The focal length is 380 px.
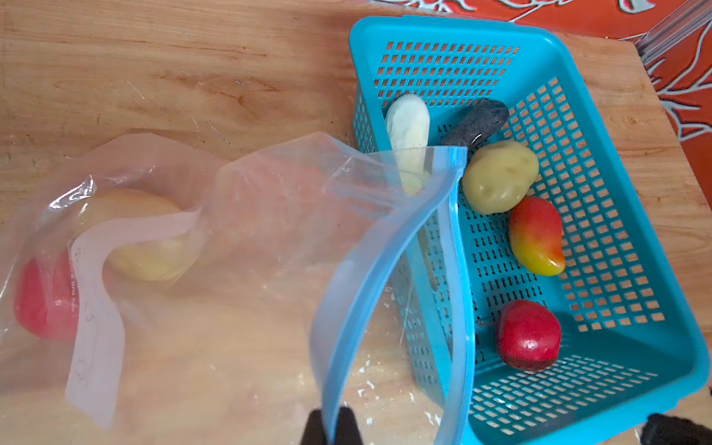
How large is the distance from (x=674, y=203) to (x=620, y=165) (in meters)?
0.268

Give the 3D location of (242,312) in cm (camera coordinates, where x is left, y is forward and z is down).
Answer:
(10.1, 32.7, 7.3)

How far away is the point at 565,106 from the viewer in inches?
17.13

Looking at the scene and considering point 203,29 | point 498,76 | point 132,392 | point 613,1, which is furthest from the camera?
point 613,1

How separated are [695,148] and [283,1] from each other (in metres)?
0.723

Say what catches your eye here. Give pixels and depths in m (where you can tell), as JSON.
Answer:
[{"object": "bagged tomato", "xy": [45, 303], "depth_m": 0.233}, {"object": "zipper", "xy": [343, 297]}, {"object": "bag", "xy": [188, 355], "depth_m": 0.302}, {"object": "bagged potato", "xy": [141, 238]}, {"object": "white label", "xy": [95, 333]}, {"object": "basket", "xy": [451, 25]}]

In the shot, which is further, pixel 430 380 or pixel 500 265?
pixel 500 265

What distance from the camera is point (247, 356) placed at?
0.318 metres

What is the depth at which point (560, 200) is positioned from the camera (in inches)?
17.34

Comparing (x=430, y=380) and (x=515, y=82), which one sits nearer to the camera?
(x=430, y=380)

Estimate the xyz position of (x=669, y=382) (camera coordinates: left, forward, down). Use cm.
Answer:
(-25.2, 33.2, 12.2)

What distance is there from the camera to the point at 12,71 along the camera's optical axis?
1.046 ft

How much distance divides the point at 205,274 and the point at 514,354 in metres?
0.286

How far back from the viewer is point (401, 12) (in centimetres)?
54.4

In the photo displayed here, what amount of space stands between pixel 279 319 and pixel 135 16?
33.3 cm

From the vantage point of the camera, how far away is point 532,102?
46.0 centimetres

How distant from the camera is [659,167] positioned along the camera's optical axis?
0.601 meters

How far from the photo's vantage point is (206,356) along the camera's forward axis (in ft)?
1.005
